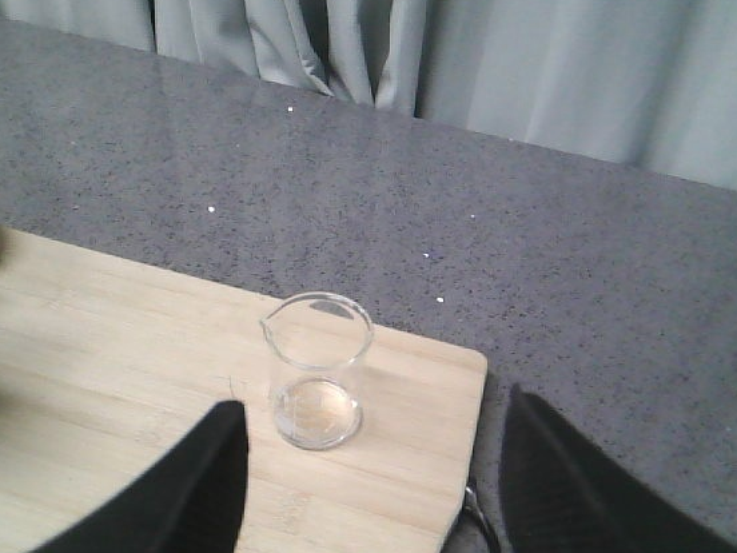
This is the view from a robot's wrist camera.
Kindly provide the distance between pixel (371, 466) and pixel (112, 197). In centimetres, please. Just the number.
30.1

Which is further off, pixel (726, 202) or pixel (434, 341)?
pixel (726, 202)

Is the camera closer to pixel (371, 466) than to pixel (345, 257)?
Yes

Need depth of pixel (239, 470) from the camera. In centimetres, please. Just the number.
10.2

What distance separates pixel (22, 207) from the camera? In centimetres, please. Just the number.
46.8

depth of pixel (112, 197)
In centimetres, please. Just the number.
48.9

